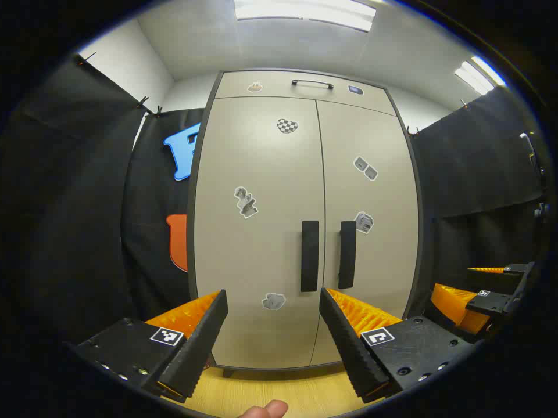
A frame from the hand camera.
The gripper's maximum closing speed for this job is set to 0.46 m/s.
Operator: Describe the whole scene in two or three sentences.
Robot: A tall beige cabinet with two doors and a top panel stands on a light wooden floor, with dark handles and several grey stickers on its front. Black curtains hang on both sides, with a blue shape and an orange shape showing on the left. Black and orange gripper parts with square markers reach in from the bottom of the view.
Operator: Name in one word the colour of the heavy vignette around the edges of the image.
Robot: Black
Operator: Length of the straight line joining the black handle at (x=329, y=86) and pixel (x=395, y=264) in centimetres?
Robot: 68.7 cm
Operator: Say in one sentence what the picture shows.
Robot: The picture shows a fisheye view of a closed beige cabinet seen from behind a gripper with orange and black fingers.
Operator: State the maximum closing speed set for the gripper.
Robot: The gripper's maximum closing speed is set to 0.46 m/s.
